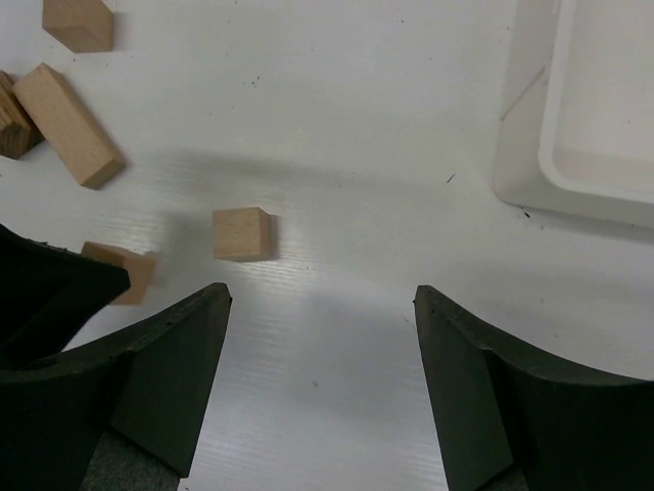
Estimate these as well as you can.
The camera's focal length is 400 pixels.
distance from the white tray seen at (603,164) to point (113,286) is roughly three hundred seven millimetres
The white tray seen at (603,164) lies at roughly two hundred fifty-nine millimetres from the camera.
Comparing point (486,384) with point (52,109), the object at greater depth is point (52,109).
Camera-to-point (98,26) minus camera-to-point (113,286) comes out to fifty-nine millimetres.
